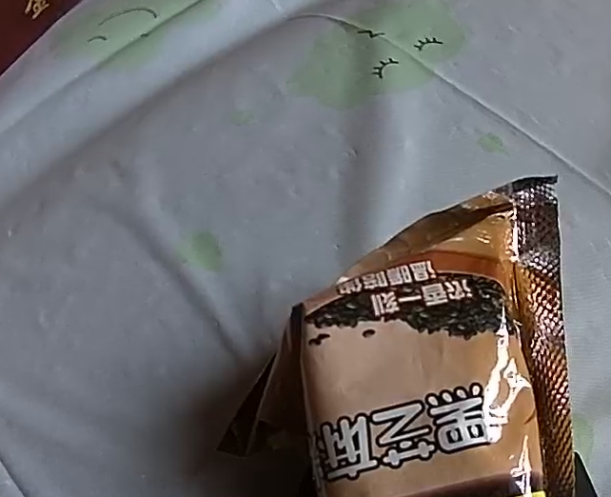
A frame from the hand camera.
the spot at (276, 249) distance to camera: 0.15 meters
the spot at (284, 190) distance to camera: 0.16 meters
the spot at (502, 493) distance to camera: 0.08 meters
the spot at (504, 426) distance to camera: 0.08 meters
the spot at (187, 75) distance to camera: 0.20 meters
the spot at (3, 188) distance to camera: 0.18 meters
